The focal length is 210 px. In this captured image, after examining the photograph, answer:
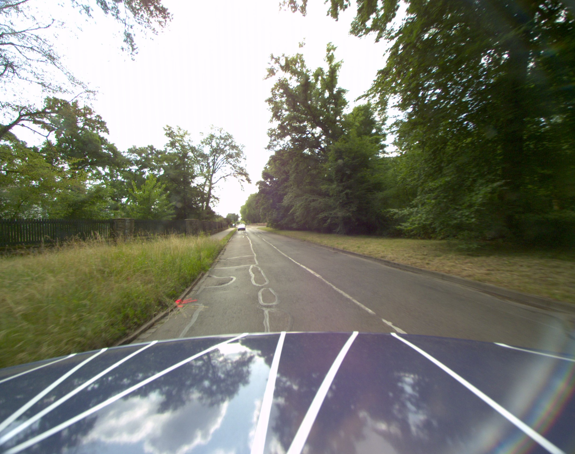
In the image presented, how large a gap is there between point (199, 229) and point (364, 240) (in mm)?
17080

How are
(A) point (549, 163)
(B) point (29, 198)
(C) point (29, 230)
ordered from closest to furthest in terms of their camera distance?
(A) point (549, 163)
(C) point (29, 230)
(B) point (29, 198)

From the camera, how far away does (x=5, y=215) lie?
1178 centimetres

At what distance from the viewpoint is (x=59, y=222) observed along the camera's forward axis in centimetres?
1158

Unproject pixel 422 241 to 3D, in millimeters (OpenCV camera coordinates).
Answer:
(8698, 941, 14014)

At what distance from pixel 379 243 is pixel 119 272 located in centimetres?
1287

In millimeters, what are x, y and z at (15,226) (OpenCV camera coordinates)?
(-13164, -27, 10141)

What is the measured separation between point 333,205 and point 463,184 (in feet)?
35.9

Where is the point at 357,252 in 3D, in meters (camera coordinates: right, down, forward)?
(3.61, 1.31, 11.09)

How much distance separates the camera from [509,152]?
304 inches

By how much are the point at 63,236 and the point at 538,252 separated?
74.0 ft

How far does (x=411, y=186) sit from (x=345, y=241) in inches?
245

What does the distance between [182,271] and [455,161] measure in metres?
11.2

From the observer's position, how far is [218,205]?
48.8 metres

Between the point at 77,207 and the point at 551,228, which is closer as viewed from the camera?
the point at 551,228

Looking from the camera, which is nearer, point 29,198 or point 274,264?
point 274,264

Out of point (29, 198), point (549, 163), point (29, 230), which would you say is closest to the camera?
point (549, 163)

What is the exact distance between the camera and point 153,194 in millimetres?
20917

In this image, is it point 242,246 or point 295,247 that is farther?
point 242,246

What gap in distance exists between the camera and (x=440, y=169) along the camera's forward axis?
32.4 ft

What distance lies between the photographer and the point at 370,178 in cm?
1903

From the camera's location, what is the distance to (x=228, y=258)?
11254 millimetres

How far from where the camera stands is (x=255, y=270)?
7.76 m
